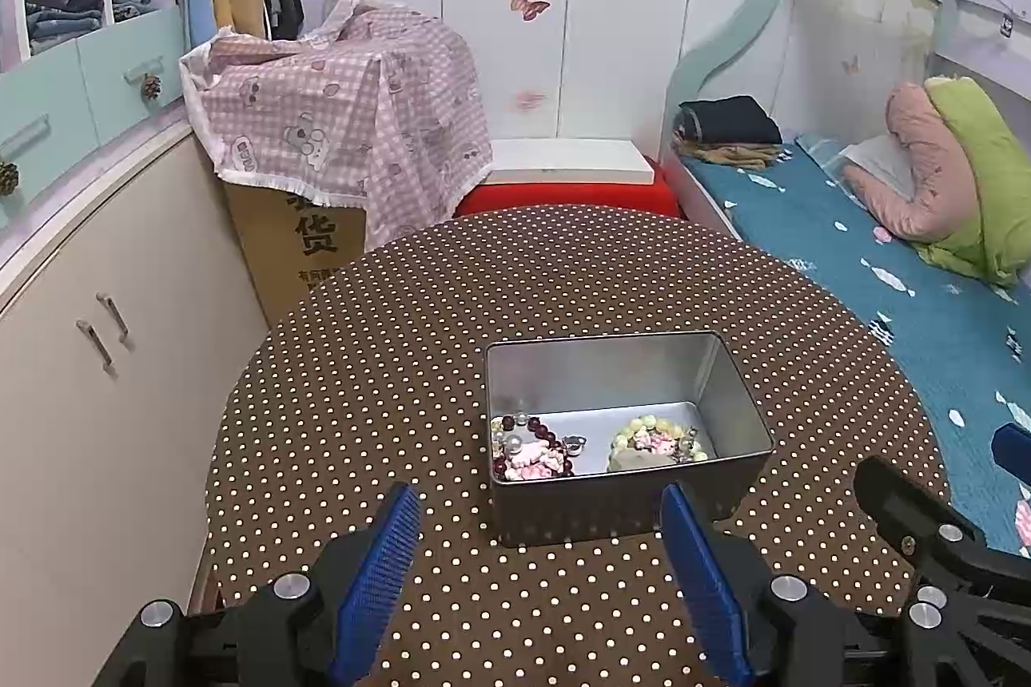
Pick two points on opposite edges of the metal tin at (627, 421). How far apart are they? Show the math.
Real span ~ 11.5 cm
Endpoints: (621, 335), (637, 533)
Span in the image = sqrt((637 - 621)**2 + (533 - 335)**2) = 199 px
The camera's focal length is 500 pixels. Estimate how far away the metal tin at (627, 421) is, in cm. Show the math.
Distance = focal length * real span / span in the image = 500 * 11.5 / 199 = 28.9 cm
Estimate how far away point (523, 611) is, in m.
0.236
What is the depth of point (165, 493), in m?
0.732
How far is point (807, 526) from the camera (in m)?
0.269
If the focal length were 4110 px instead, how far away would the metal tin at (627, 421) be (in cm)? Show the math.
Distance = focal length * real span / span in the image = 4110 * 11.5 / 199 = 237.5 cm
